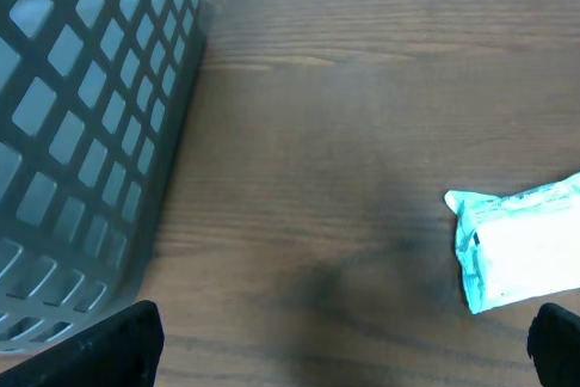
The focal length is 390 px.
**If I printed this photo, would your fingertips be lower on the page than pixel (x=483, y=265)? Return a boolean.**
True.

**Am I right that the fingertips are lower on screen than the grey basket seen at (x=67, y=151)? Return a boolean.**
True.

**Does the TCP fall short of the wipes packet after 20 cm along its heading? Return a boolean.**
False

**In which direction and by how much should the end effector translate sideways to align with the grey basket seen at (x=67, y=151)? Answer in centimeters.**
Best guess: 13.7 cm to the left.

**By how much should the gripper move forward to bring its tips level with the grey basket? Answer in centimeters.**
About 10.8 cm.

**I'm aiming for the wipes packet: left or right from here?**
Right for the wipes packet.

